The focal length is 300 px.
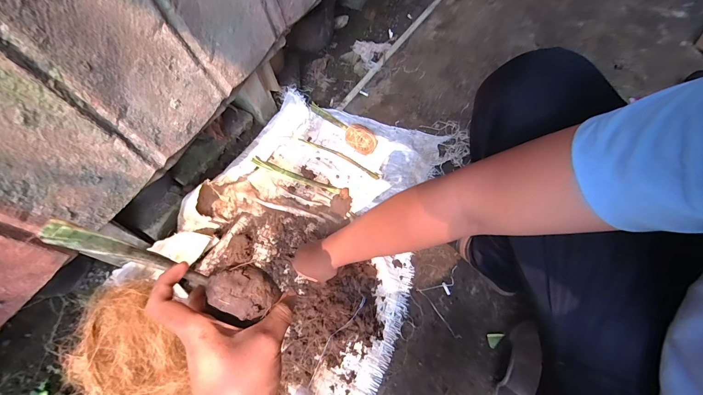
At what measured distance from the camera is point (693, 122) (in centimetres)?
19.5

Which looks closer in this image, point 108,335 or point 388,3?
point 108,335

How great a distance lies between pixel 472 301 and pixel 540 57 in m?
0.52

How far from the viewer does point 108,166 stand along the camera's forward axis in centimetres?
51.0

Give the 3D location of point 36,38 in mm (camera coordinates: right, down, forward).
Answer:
(-397, -200, 378)

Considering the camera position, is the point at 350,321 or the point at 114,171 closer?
the point at 114,171

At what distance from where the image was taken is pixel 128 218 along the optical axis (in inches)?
29.28

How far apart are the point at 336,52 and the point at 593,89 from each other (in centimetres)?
88.2

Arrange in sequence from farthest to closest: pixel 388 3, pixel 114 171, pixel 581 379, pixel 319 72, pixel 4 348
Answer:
1. pixel 388 3
2. pixel 319 72
3. pixel 4 348
4. pixel 114 171
5. pixel 581 379

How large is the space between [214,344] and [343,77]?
3.077 feet

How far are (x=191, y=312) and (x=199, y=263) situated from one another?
1.800ft

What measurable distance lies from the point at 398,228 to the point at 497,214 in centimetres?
12.0

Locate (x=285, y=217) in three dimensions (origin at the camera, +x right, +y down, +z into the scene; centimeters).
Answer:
(-17.7, 5.3, 79.7)

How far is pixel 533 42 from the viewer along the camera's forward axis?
3.427ft

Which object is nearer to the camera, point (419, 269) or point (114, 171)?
point (114, 171)

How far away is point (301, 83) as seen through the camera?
0.99m

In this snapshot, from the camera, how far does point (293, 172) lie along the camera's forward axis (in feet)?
2.77

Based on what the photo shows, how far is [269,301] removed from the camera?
292 mm

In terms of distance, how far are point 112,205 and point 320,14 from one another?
0.79 metres

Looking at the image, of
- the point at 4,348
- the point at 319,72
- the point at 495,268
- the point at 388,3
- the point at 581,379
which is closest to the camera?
the point at 581,379

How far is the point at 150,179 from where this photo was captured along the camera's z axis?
57.8 cm

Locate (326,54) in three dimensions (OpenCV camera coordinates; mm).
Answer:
(-86, -491, 1031)

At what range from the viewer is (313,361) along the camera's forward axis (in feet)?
2.09
